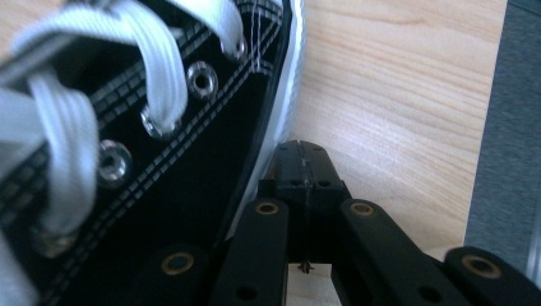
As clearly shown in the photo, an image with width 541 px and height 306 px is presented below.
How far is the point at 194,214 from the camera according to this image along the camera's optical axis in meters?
0.080

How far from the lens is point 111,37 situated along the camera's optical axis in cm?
6.5

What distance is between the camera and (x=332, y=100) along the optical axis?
0.132 m

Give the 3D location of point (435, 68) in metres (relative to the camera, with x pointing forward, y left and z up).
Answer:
(0.141, -0.085, 0.043)

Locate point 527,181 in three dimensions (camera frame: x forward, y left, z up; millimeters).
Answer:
(770, -719, -81)

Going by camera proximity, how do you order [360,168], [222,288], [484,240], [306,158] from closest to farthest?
[222,288]
[306,158]
[360,168]
[484,240]

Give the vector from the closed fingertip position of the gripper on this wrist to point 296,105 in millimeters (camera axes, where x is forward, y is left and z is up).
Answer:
(16, -3, 29)

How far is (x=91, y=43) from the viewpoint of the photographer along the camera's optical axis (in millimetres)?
63

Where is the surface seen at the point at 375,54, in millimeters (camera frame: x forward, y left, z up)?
(140, -53, 50)

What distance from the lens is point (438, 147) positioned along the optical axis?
0.131 m

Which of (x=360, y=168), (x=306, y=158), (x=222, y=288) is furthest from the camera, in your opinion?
(x=360, y=168)

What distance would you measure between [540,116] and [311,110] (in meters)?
1.041

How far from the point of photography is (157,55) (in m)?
0.070

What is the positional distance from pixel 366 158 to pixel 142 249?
9.9 cm

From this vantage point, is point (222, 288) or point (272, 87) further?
point (272, 87)

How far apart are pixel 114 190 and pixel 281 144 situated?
0.054m

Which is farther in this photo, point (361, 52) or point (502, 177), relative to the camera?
point (502, 177)

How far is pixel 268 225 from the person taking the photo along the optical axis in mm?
66

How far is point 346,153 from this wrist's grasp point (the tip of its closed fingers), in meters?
0.030

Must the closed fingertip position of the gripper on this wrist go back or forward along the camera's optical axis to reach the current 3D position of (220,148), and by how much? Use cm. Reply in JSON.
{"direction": "back", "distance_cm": 2.7}

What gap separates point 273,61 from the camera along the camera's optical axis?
97 millimetres

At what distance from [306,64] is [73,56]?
99 millimetres

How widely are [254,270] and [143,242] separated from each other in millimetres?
31

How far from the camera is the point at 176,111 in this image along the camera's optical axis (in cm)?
7.5

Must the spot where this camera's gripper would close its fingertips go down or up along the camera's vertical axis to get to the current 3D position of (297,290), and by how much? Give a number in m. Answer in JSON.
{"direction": "down", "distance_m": 0.049}

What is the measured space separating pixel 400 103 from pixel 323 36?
5.1cm

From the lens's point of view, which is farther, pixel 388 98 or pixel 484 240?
pixel 484 240
